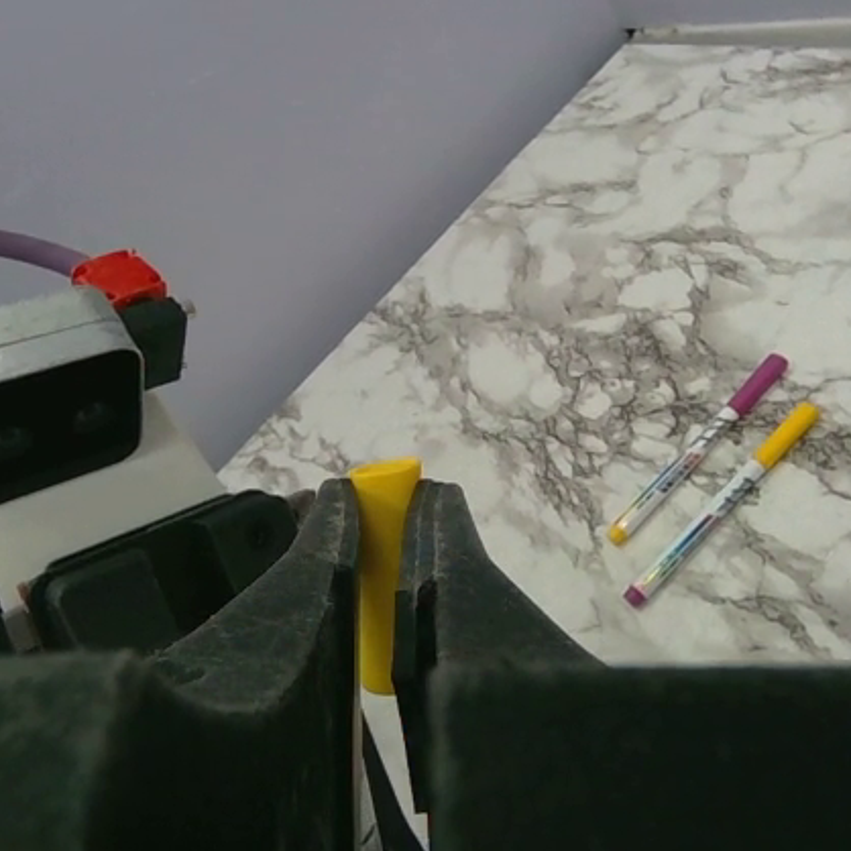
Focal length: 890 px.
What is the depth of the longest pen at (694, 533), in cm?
46.7
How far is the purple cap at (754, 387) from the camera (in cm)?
51.4
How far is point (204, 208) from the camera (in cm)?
73.0
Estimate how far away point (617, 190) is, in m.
0.70
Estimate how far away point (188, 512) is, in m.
0.21
